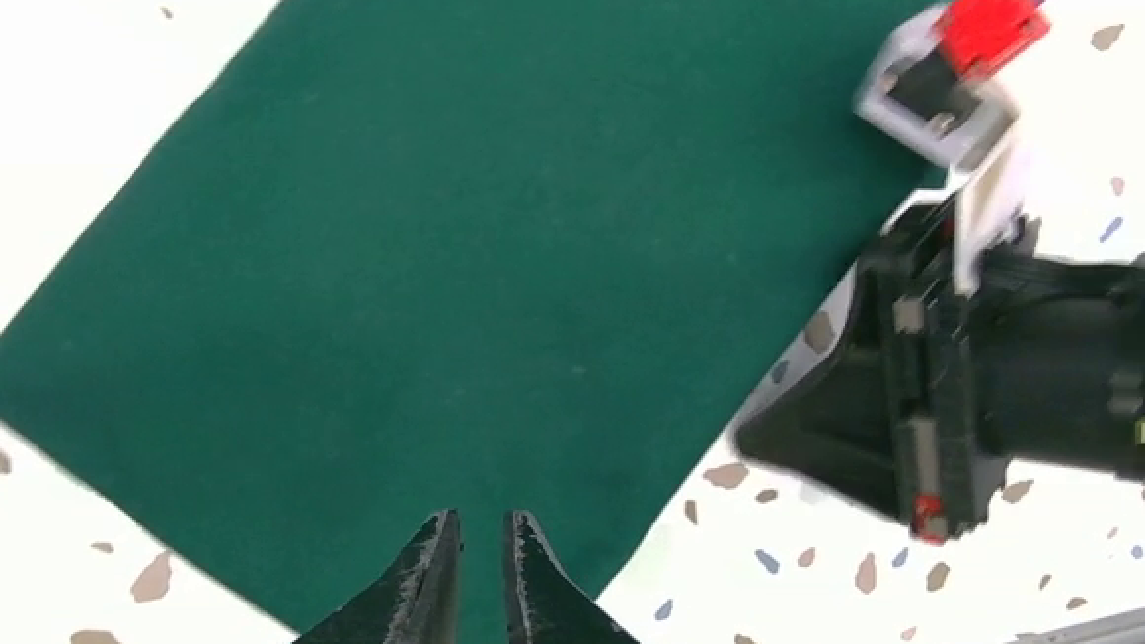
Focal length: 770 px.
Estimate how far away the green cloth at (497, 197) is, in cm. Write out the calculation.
Real size ≈ 19.3 cm
Opposite edges: (267, 20), (747, 390)
Size in pixels = √((747 − 267)² + (390 − 20)²) = 606 px
Depth = focal length × real size / size in pixels = 770 × 19.3 / 606 = 24.5 cm
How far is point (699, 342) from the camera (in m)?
0.26
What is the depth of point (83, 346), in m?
0.22
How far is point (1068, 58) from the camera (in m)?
0.34
